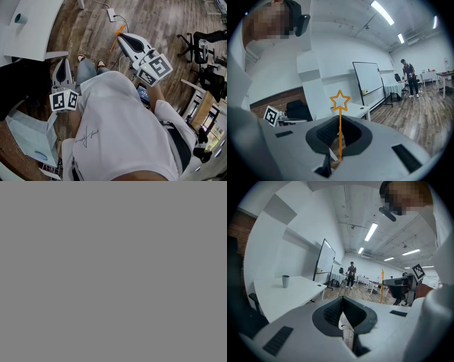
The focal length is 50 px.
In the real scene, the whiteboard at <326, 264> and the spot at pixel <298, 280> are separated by 3.5 ft, point to point.
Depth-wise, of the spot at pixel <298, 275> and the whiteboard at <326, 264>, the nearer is the spot at pixel <298, 275>.
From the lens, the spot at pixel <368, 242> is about 10.7 ft away.
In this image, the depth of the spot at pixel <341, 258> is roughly 14.6 ft.
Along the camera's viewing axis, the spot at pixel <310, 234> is 2.9 ft out.
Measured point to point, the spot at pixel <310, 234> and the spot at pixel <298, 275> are 3.0 ft apart.
